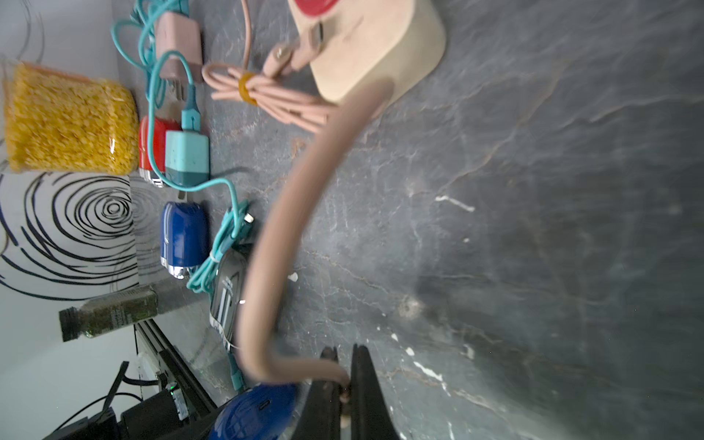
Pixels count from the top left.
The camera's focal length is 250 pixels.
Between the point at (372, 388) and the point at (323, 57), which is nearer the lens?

point at (372, 388)

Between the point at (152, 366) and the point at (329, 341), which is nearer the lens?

point at (329, 341)

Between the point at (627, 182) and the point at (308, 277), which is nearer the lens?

point at (627, 182)

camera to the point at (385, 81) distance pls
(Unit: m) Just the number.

0.096

